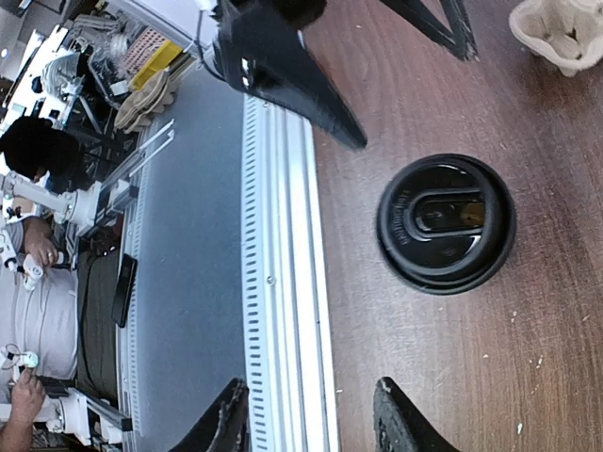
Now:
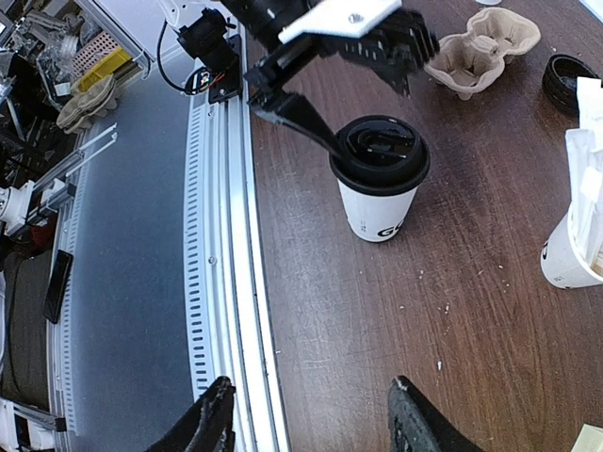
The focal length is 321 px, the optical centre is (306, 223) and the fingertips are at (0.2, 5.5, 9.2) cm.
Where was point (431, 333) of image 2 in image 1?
[516, 391]
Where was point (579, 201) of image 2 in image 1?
out of view
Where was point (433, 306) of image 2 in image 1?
[524, 358]
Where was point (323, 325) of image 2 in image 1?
[392, 368]
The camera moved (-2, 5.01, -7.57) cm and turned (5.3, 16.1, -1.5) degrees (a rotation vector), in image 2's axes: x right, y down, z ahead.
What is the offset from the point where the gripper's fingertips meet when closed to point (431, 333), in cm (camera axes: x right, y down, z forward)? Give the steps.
Match in image 1: (516, 391)
Lens distortion: too large to triangulate
Estimated depth ≈ 30.8 cm
Right of the camera ≈ 13.2 cm
Down from the camera ≈ 11.7 cm
From the fingertips = (right, down, depth) - fingertips = (13.2, 11.7, 30.8) - (0.2, 5.5, 9.2) = (13.0, 6.2, 21.6) cm
Between the fingers? no
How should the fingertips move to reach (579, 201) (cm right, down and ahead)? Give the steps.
Match in image 1: out of view, so can't triangulate
Estimated depth ≈ 15.4 cm
Right of the camera ≈ 17.7 cm
Down from the camera ≈ -1.5 cm
From the fingertips = (right, down, depth) - fingertips = (17.7, -1.5, 15.4) - (0.2, 5.5, 9.2) = (17.5, -7.0, 6.2) cm
Between the fingers? no
